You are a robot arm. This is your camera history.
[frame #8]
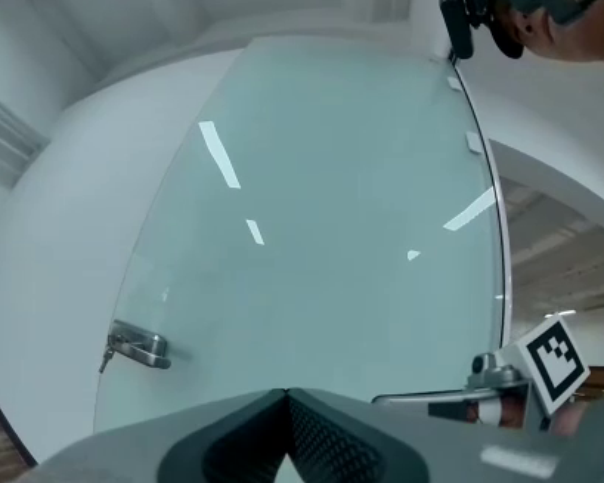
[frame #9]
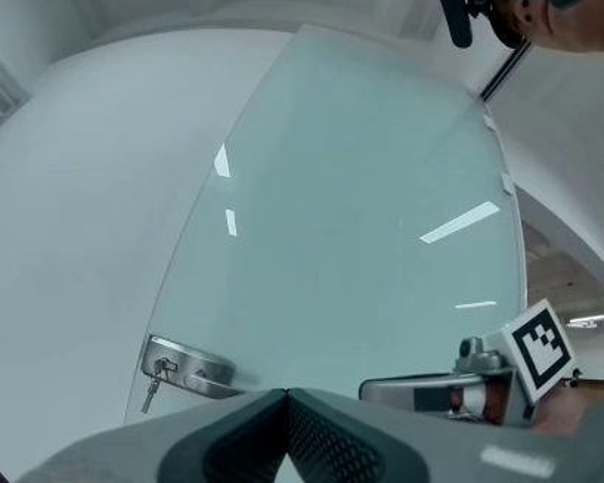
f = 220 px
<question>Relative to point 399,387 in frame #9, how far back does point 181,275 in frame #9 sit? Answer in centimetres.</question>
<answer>23.2 centimetres</answer>
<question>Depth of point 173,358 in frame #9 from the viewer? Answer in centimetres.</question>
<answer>31.9 centimetres</answer>
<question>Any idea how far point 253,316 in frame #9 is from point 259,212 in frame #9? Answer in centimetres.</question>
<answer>21.5 centimetres</answer>
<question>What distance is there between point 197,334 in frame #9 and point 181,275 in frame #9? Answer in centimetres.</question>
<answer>12.0 centimetres</answer>
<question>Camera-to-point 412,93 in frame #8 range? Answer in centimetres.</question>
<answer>68.3 centimetres</answer>
